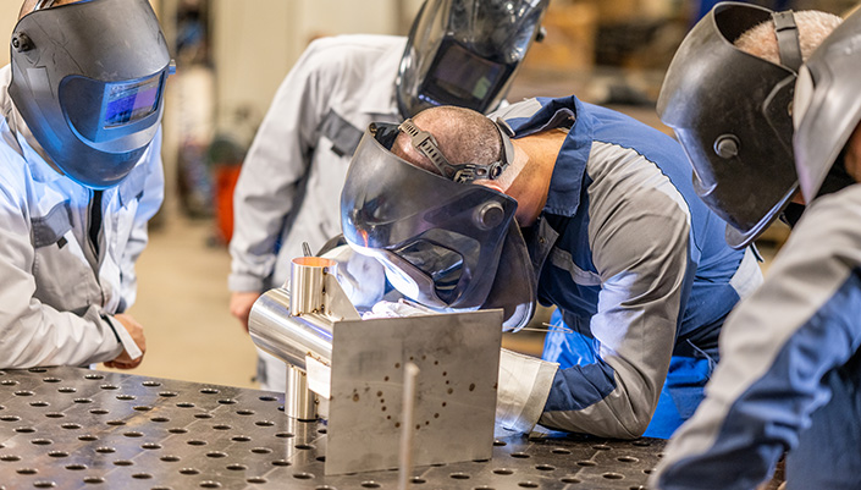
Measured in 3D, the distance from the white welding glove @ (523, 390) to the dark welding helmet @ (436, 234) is 0.23 m.
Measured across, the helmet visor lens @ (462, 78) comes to 0.11 m.
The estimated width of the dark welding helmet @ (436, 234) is 0.24 m.
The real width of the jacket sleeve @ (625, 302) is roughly 0.17 m.
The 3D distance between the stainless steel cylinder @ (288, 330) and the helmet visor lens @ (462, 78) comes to 0.87 m.
